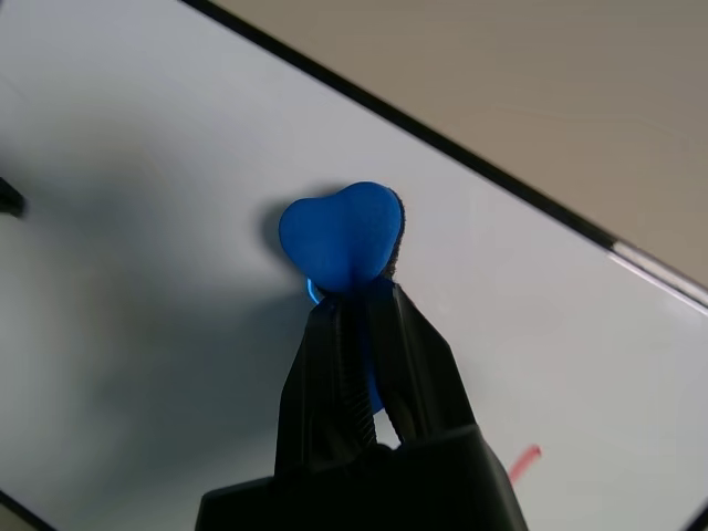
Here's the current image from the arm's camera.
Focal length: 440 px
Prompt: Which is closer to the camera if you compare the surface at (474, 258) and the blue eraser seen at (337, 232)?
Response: The blue eraser seen at (337, 232)

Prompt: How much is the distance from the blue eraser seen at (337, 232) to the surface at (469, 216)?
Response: 6.5 centimetres

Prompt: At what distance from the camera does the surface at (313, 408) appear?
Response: 8.7 centimetres

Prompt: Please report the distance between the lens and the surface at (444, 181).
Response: 17.4 centimetres

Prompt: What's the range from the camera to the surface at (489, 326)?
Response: 17.6 centimetres

